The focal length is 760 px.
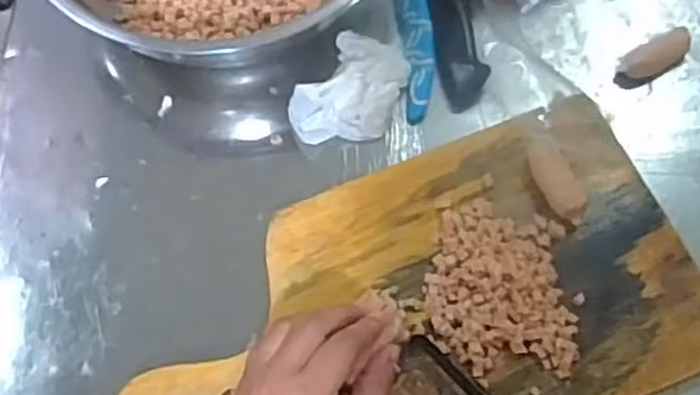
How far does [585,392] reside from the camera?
434mm

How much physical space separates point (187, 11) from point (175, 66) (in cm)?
3.9

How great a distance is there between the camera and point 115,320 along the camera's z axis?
47.5 centimetres

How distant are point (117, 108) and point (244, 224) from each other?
0.130 metres

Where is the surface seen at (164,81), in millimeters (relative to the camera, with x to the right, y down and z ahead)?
(-132, -82, 540)

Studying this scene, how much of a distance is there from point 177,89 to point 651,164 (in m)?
0.327

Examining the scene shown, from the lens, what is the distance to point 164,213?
49.9 cm

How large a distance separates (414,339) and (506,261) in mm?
71

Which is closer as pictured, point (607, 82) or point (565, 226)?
point (565, 226)

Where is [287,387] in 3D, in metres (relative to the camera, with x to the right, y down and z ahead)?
(-0.032, 0.096, 0.388)

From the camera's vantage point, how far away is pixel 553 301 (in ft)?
1.464

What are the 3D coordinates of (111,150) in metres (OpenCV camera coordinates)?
(-0.163, -0.032, 0.519)

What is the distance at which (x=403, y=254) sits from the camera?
0.470m

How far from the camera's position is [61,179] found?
0.515 m

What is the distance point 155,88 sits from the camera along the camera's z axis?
53.7cm

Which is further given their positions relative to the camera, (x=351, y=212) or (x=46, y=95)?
(x=46, y=95)

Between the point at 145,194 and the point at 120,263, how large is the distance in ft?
0.159

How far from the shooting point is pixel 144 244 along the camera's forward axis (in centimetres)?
49.5

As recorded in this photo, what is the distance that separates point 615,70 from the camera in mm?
527

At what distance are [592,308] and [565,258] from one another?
0.109 ft
